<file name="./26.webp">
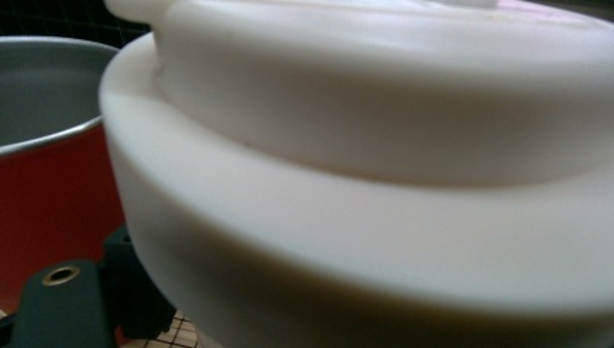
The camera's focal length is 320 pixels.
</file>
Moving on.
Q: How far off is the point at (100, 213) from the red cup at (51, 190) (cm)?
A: ~1.7 cm.
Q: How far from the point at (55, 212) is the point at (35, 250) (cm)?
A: ~1.7 cm.
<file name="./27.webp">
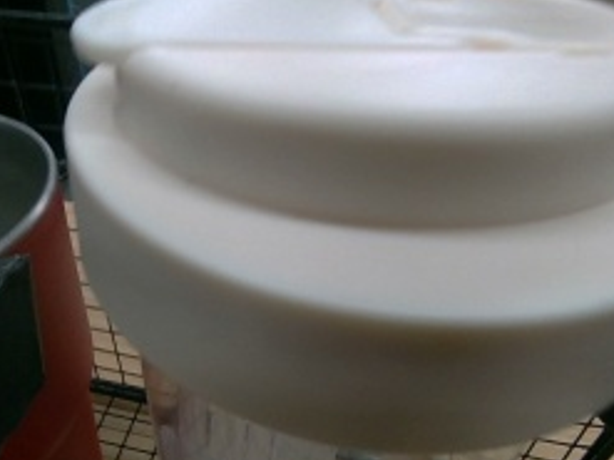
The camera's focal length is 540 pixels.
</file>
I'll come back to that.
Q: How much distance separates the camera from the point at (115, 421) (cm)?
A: ~21.7 cm.
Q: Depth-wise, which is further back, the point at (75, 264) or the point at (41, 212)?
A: The point at (75, 264).
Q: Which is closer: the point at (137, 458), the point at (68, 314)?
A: The point at (68, 314).
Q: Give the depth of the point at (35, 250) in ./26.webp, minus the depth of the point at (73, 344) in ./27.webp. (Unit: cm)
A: -2.5 cm.
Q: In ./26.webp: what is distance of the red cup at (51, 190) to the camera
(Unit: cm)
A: ~9.2 cm.
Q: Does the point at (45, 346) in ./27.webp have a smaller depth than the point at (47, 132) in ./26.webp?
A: Yep.
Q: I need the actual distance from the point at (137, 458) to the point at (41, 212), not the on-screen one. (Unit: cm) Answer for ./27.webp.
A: ~14.0 cm.
